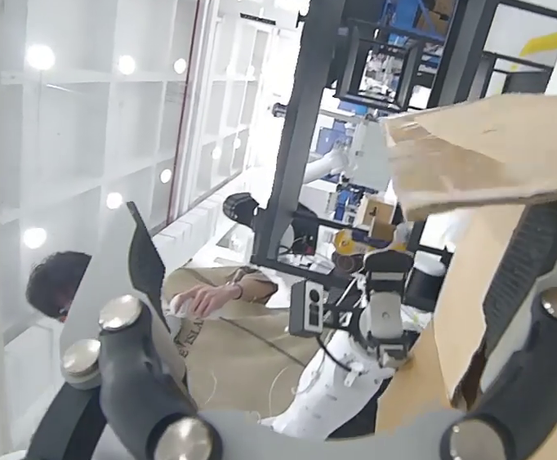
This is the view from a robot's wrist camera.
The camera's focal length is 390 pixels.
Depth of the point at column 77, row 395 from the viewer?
9.0 cm.

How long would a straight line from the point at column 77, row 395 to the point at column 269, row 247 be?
86.2 cm.

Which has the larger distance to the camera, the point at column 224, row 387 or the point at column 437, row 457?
The point at column 224, row 387.

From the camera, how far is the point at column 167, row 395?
7.8 cm.

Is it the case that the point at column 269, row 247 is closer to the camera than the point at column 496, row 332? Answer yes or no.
No.

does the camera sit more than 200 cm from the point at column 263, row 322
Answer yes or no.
No.

